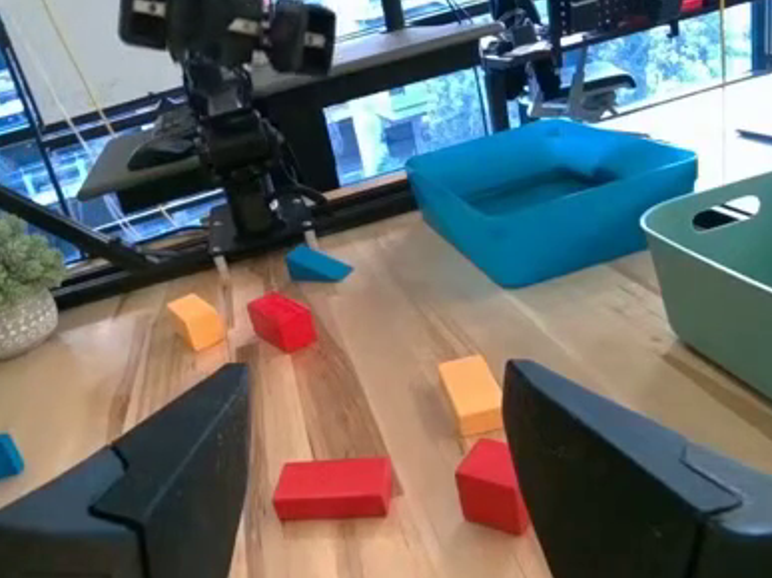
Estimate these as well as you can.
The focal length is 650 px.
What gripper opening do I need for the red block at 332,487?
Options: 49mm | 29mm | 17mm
29mm
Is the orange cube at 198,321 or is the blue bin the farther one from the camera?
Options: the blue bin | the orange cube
the blue bin
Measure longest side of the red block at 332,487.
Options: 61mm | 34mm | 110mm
61mm
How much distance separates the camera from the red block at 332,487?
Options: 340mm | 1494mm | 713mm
340mm
